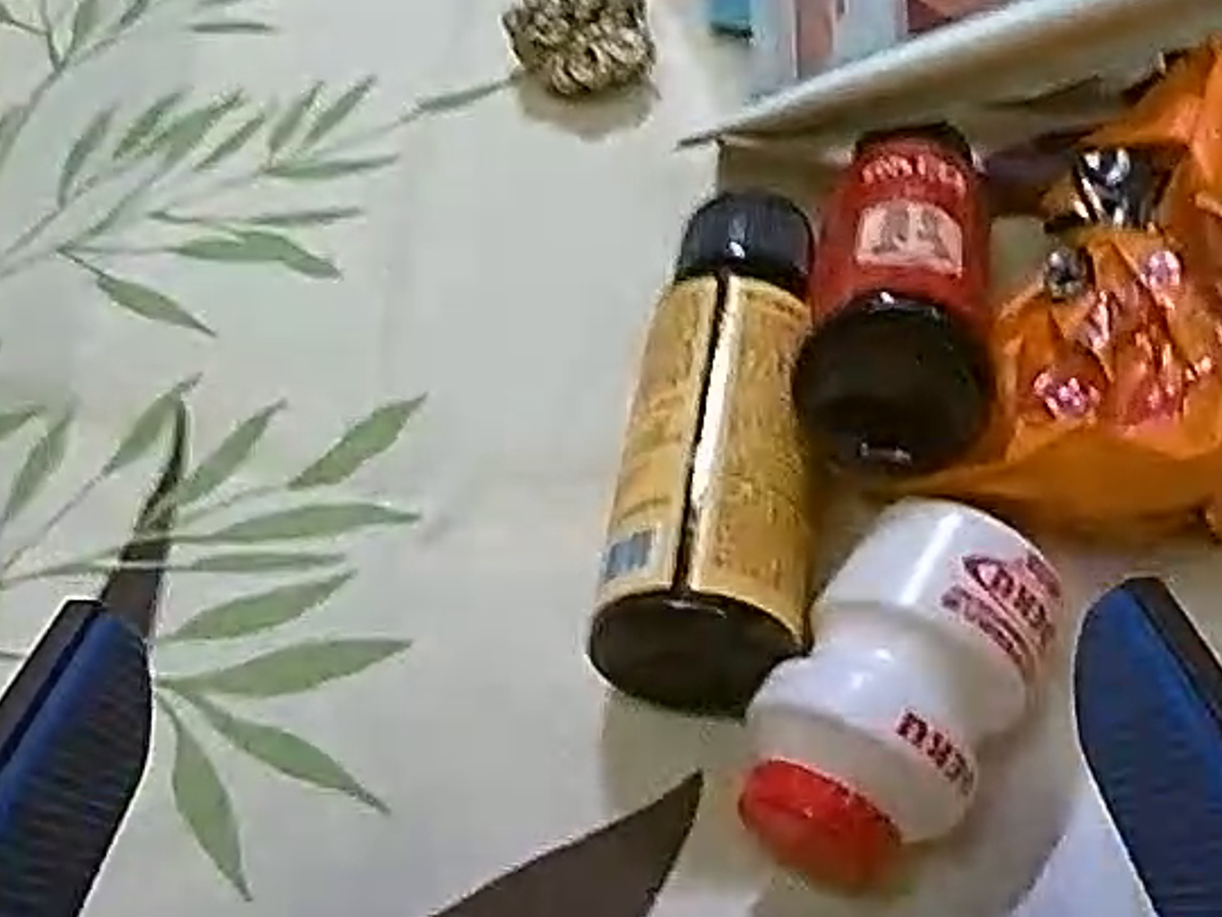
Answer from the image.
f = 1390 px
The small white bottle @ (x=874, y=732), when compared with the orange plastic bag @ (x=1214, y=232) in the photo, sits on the left.
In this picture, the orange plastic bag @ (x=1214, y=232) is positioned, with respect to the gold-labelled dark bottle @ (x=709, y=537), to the right.
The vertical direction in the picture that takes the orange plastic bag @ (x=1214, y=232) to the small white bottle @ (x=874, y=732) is down.
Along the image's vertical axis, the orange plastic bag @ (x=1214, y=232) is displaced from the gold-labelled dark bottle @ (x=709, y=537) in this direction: up.
